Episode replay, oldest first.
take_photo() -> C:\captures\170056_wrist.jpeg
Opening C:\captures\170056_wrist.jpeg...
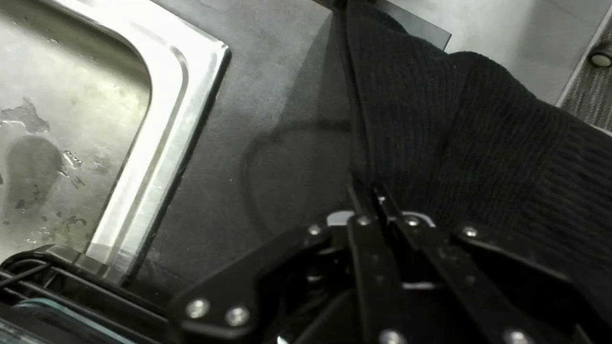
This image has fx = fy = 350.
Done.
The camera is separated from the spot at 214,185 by two hundred ninety-eight millimetres.
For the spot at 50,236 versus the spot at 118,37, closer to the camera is the spot at 118,37.
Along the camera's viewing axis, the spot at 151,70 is two hundred eighty-four millimetres out.
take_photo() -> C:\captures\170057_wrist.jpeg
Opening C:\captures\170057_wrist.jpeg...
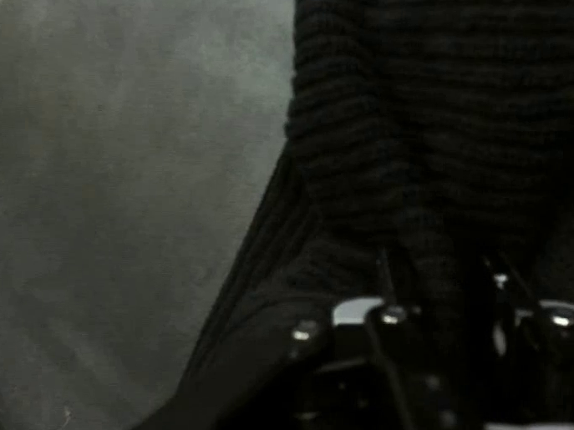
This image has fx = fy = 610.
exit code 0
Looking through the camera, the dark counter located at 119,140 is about two hundred ninety-three millimetres away.
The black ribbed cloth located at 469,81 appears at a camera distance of one hundred fifty millimetres.
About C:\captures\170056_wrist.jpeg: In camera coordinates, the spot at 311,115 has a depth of two hundred ninety-three millimetres.
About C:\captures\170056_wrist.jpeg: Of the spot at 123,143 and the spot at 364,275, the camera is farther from the spot at 123,143.
